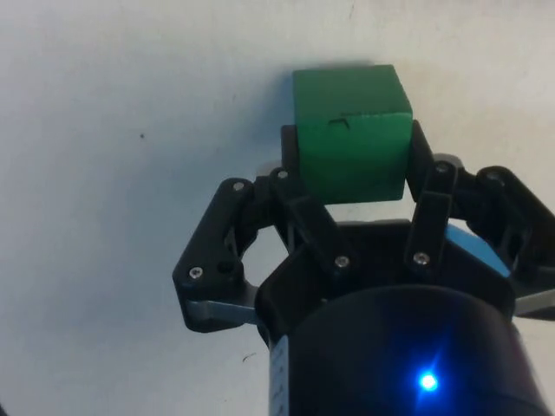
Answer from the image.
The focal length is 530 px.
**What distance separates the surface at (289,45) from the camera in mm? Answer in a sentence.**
The depth at the surface at (289,45) is 270 millimeters.

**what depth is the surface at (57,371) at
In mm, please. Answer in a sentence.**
The camera's distance to the surface at (57,371) comes out to 438 millimeters.

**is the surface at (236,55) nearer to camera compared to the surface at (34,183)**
Yes

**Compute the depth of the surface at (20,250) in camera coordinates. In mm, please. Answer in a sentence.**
The camera is separated from the surface at (20,250) by 351 millimeters.

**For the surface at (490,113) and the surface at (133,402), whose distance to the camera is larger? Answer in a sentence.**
Between the surface at (490,113) and the surface at (133,402), the more distant from the lens is the surface at (133,402).

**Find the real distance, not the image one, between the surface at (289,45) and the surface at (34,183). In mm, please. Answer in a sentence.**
Going straight from the surface at (289,45) to the surface at (34,183) covers 172 millimeters.

